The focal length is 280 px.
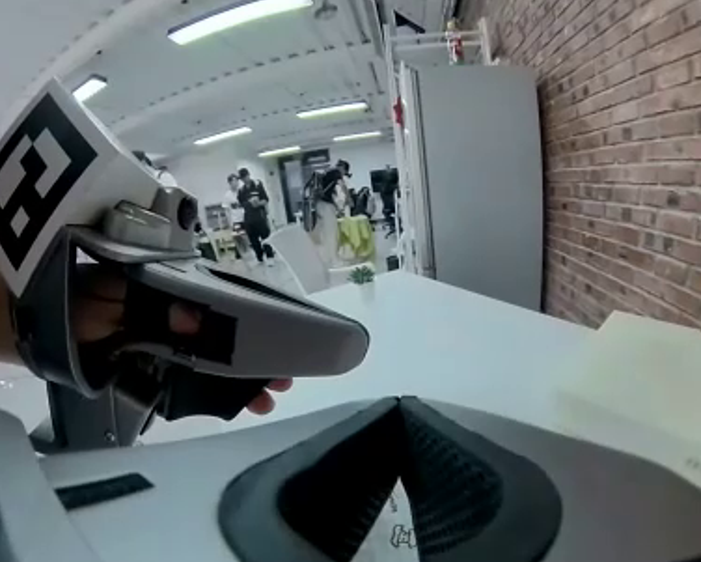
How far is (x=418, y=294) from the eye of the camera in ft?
2.547

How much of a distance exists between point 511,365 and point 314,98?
4.614 meters

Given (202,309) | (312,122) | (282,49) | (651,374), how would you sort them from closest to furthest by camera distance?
1. (202,309)
2. (651,374)
3. (282,49)
4. (312,122)

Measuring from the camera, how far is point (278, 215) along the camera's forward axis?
4524 millimetres

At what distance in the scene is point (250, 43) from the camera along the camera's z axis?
2649 mm

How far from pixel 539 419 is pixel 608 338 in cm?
15.4

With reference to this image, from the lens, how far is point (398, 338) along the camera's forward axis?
56.4 centimetres

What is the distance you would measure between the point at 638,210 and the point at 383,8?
264.6 cm

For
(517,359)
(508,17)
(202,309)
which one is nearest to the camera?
(202,309)

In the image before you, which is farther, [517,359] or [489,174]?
[489,174]

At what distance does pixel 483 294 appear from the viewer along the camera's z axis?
1178mm

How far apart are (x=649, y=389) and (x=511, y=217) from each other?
3.336ft

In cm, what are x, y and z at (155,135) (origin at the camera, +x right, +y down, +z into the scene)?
(-355.7, -246.4, 425.9)

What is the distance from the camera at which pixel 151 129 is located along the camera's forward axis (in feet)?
13.736

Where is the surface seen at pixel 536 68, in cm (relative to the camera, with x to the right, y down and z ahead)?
(81.7, -97.4, 89.8)

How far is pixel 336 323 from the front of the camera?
0.123 metres

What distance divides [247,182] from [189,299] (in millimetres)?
4548

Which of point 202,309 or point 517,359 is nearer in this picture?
point 202,309

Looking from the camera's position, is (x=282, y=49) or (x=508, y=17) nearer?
(x=508, y=17)

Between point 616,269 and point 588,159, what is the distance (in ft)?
1.316

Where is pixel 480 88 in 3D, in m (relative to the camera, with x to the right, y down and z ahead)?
(0.500, -0.775, 0.900)

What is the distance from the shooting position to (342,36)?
267.5cm

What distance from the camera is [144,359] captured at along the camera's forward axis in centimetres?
11.2
